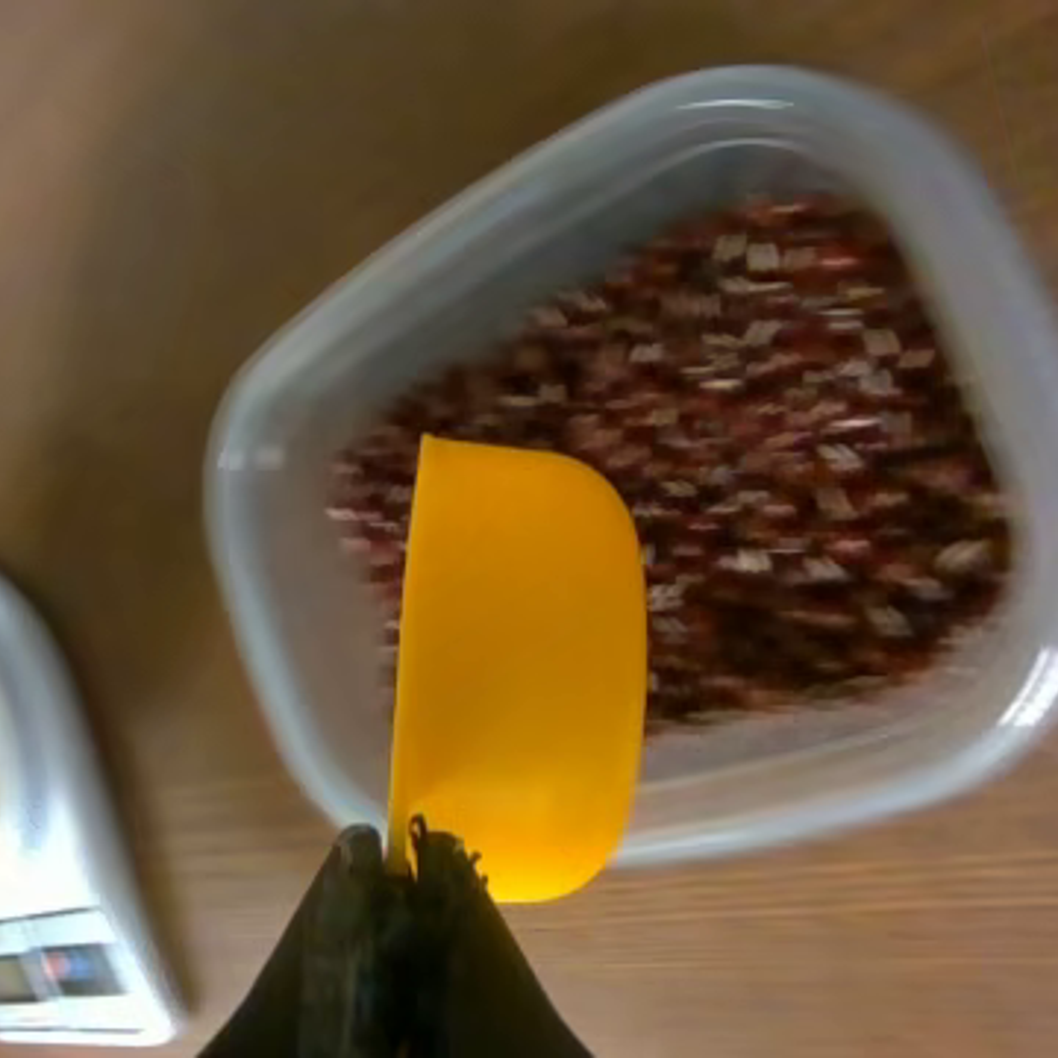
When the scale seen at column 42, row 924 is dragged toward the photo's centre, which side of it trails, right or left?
left
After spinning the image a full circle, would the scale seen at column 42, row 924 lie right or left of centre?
left
